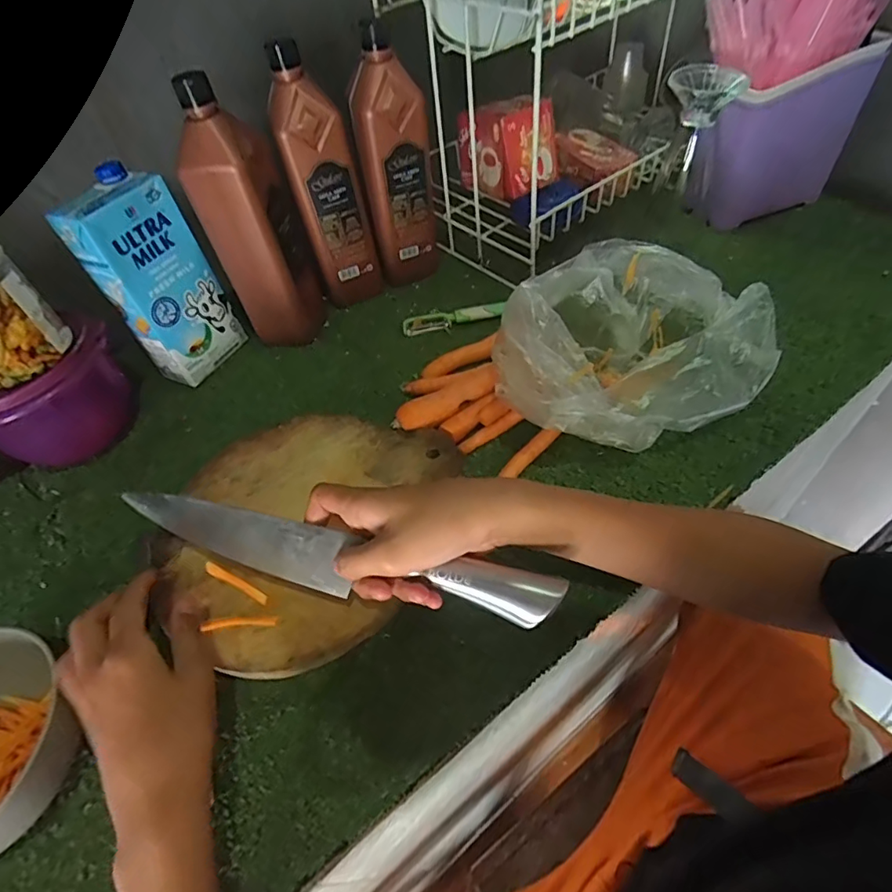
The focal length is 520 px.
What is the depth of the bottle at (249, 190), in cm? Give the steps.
Opposite edges: (179, 73), (312, 341)
Real size ≈ 30.9 cm
Size in pixels = sqrt((312 - 179)^2 + (341 - 73)^2) = 299 px
Distance from the camera = focal length * real size / size in pixels = 520 * 30.9 / 299 = 53.7 cm
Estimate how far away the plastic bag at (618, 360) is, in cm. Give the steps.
Opposite edges: (492, 351), (781, 351)
Real size ≈ 25.7 cm
Size in pixels = 781 - 492 = 289 px
Distance from the camera = focal length * real size / size in pixels = 520 * 25.7 / 289 = 46.2 cm
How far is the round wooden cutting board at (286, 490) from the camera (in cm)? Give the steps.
Opposite edges: (194, 476), (458, 474)
Real size ≈ 22.7 cm
Size in pixels = sqrt((458 - 194)^2 + (476 - 474)^2) = 264 px
Distance from the camera = focal length * real size / size in pixels = 520 * 22.7 / 264 = 44.7 cm
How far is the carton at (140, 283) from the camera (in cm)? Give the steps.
Opposite edges: (95, 169), (233, 353)
Real size ≈ 24.0 cm
Size in pixels = sqrt((233 - 95)^2 + (353 - 169)^2) = 230 px
Distance from the camera = focal length * real size / size in pixels = 520 * 24.0 / 230 = 54.3 cm
